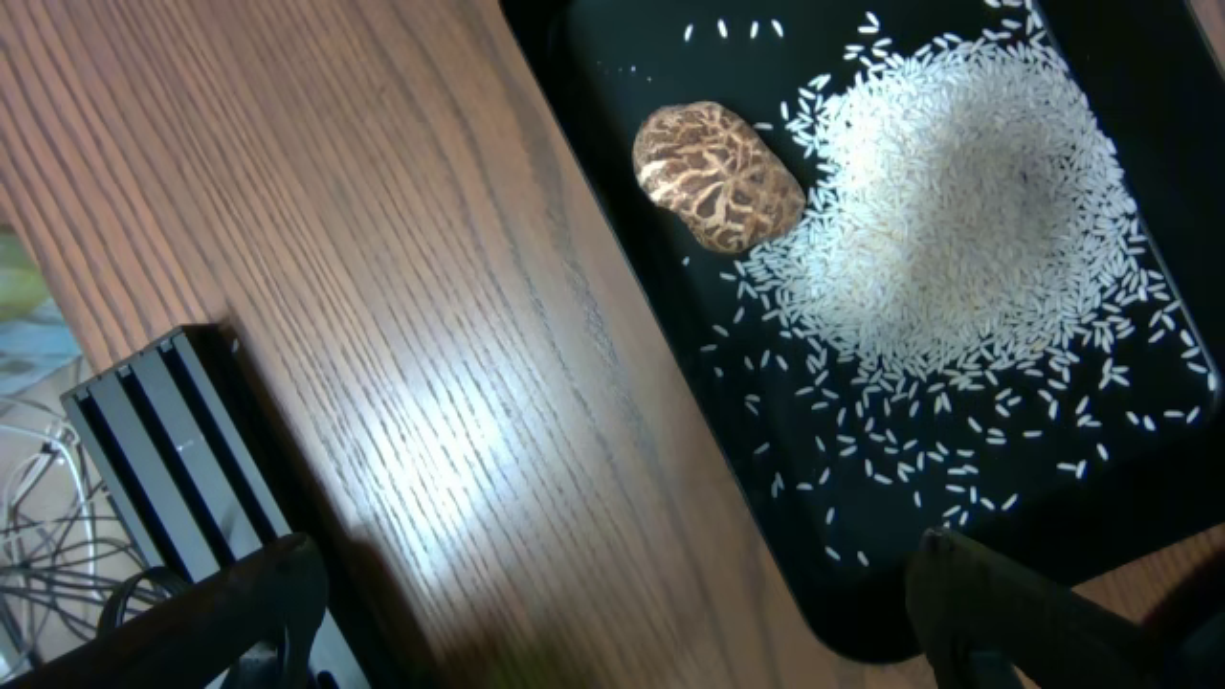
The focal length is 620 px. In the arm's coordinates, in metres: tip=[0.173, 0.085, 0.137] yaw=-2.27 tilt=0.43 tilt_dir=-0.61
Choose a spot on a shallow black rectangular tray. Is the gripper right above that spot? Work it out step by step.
Shallow black rectangular tray: pixel (615, 64)
Where the gripper would land: (631, 418)
Error right in the image ~ -0.007 m
Error up in the image ~ 0.136 m
Image right, in the arm's axes = (cos(yaw), sin(yaw)) = (cos(-2.27), sin(-2.27)) = (-0.644, -0.765)
Image up, in the arm's axes = (-sin(yaw), cos(yaw)) = (0.765, -0.644)
Move = error right * image right + error up * image up = -0.007 * (-0.644, -0.765) + 0.136 * (0.765, -0.644) = (0.109, -0.082) m
New position = tip + move = (0.173, 0.085) + (0.109, -0.082) = (0.282, 0.003) m
Distance to move = sqrt(0.109**2 + (-0.082)**2) = 0.136 m
Lined up (within 0.02 m)? 0.136 >= 0.02, so no
